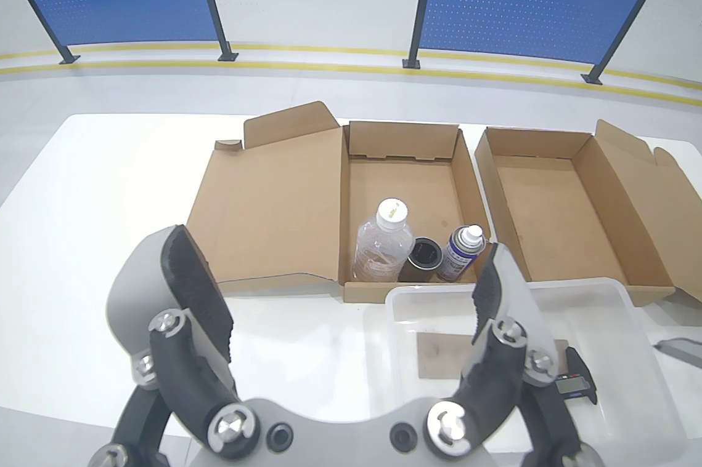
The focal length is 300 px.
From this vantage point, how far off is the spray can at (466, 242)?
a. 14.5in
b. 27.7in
a
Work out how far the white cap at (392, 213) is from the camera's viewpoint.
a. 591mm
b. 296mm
b
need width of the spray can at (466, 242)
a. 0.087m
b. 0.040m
b
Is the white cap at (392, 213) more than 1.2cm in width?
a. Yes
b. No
a
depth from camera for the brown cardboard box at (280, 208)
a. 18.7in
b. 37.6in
a
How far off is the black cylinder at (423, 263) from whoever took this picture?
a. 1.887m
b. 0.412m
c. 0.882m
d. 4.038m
b
